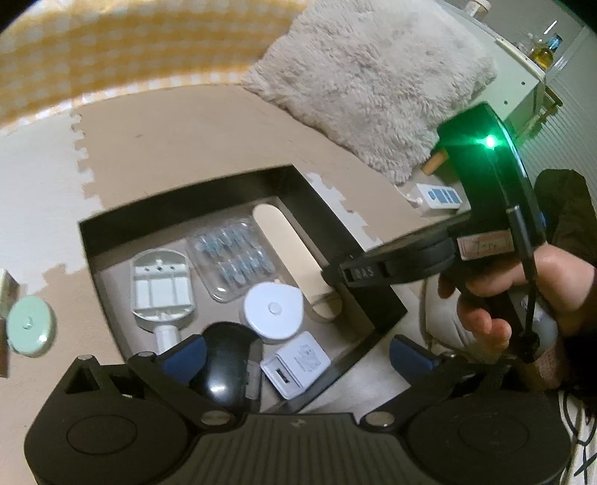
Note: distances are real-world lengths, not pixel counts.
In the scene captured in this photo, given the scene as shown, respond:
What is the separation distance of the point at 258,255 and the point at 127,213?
0.124 metres

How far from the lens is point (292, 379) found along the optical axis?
0.644 feet

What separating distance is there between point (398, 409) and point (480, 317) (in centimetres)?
11.4

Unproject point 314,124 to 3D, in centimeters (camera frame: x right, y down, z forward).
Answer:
(3.0, -26.1, 44.4)

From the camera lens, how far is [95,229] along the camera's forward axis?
160 millimetres

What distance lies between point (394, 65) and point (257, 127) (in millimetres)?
245

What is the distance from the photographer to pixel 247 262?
0.248 metres

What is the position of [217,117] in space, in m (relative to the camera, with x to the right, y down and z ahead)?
(-0.123, -0.238, 0.369)

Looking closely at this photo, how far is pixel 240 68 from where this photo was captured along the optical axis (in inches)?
16.95

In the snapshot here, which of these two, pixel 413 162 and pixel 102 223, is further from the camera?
pixel 413 162

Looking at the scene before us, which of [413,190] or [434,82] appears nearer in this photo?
[434,82]

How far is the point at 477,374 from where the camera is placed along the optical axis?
0.075 meters

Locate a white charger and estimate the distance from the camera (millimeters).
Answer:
(294,366), 199 millimeters

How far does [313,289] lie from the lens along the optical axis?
0.261 metres

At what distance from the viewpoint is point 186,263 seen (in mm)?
222

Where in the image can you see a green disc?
(30, 328)

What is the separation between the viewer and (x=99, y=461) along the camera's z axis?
0.119ft

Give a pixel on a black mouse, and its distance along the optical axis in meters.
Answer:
(220, 369), 0.173 meters

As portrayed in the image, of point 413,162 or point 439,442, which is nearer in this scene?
point 439,442

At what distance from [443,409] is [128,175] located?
0.336 m
